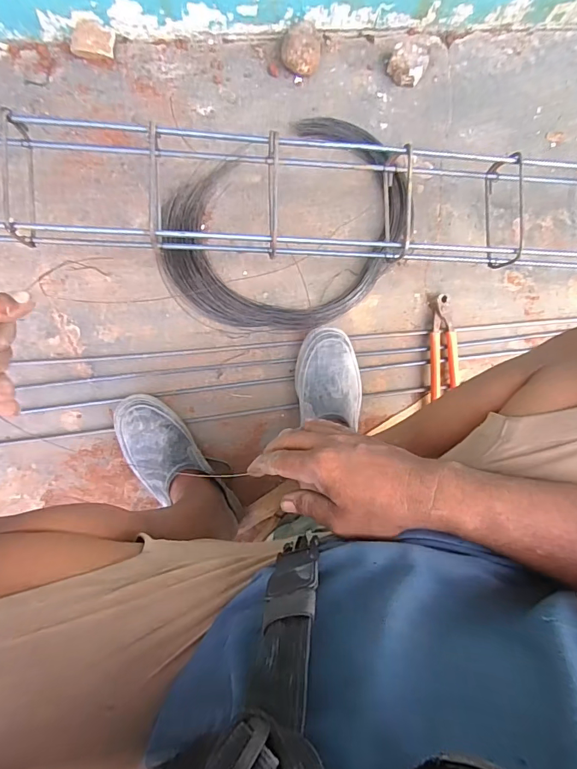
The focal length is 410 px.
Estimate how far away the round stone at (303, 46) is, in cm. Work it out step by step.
Opposite edges: (303, 21), (303, 78)
Real size ≈ 9.6 cm
Size in pixels = 78 − 21 = 57 px
Depth = focal length × real size / size in pixels = 410 × 9.6 / 57 = 69.1 cm
